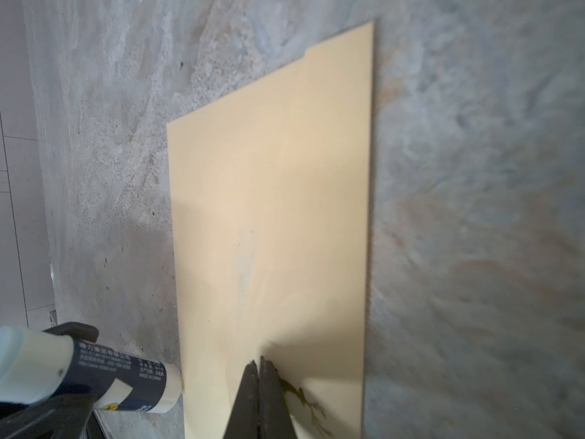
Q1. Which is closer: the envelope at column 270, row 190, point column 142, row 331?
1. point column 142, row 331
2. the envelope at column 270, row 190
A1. 2

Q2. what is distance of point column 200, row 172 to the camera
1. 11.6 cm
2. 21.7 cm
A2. 1

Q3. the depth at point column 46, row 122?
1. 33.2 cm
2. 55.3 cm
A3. 1

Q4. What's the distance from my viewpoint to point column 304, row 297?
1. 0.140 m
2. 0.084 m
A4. 2

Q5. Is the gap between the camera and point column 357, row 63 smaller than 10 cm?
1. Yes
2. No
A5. 1

